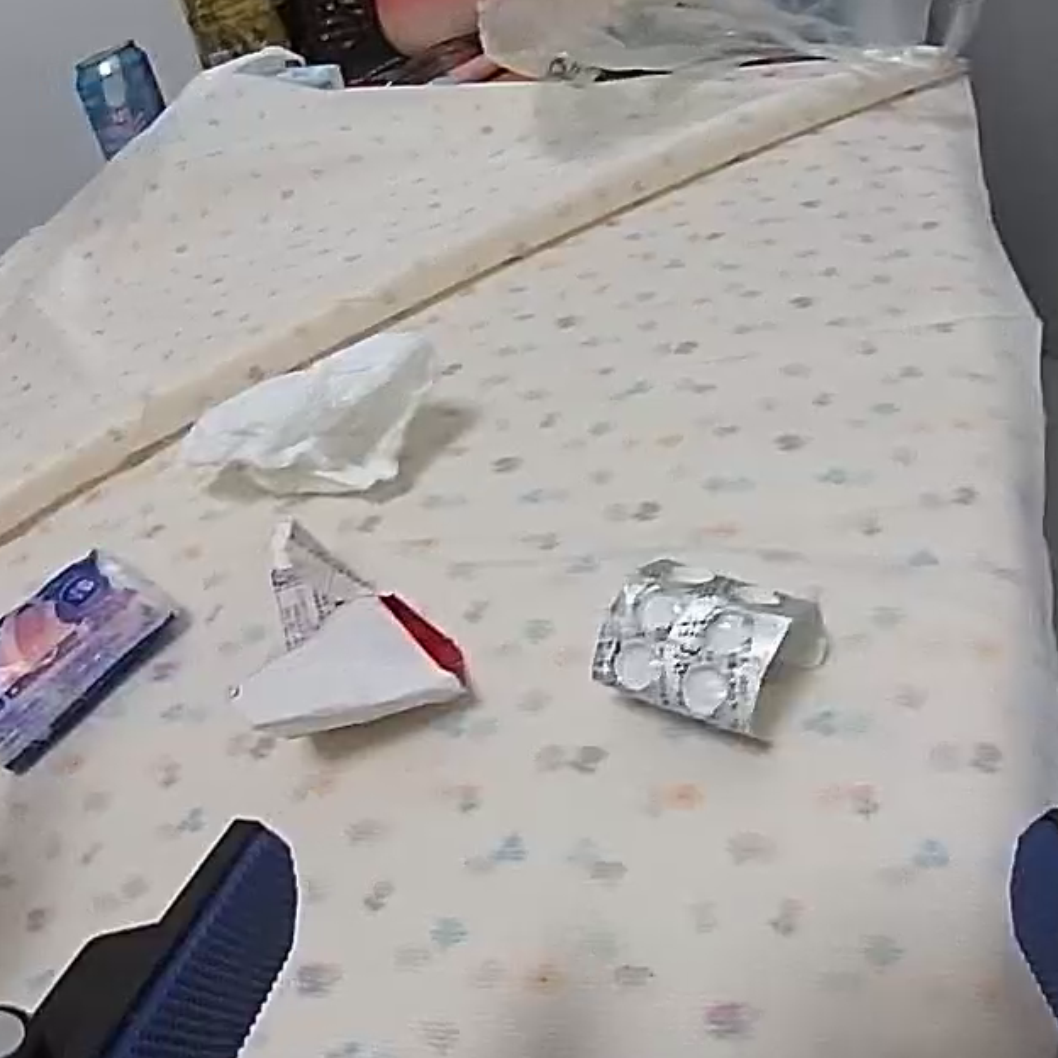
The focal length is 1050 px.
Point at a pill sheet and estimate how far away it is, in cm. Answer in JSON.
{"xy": [701, 645], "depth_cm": 22.4}
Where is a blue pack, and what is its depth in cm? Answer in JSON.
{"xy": [58, 634], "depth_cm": 28.0}
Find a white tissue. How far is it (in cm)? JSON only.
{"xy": [316, 414], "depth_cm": 31.9}
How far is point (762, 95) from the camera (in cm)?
50.4
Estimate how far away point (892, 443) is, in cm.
30.0
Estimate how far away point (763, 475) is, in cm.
30.1
